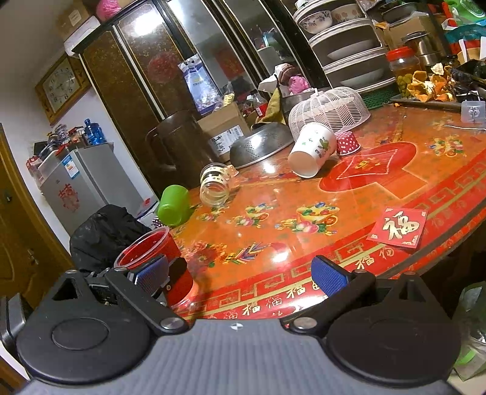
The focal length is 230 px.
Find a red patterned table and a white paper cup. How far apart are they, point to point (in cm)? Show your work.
Red patterned table: pixel (304, 218), depth ~ 26.1 cm
White paper cup: pixel (313, 149), depth ~ 31.8 cm
Gap across the image ~ 10.3 cm
Depth gap = 31.8 - 26.1 = 5.7 cm
Total distance = sqrt(gap across the image**2 + depth gap**2) = sqrt(10.3**2 + 5.7**2) = 11.8 cm
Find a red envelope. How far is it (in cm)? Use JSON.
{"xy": [398, 226], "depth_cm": 16.5}
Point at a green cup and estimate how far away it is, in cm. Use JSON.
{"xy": [174, 204], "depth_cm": 46.0}
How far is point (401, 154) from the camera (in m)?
0.258
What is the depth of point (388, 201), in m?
0.199
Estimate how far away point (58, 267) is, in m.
1.258
